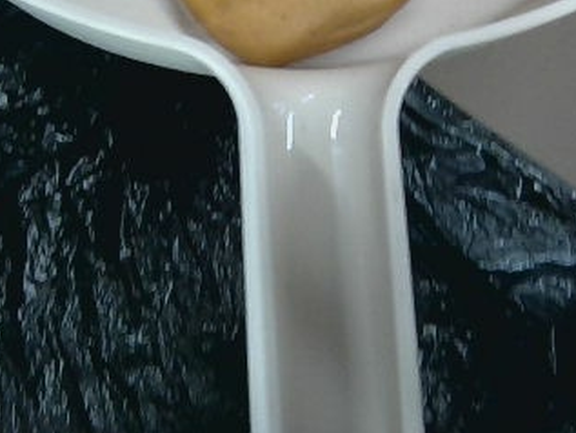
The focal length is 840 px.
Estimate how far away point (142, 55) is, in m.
0.178
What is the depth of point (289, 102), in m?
0.164
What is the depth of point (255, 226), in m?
0.153
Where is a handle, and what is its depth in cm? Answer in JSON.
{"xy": [335, 397], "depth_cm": 15.1}
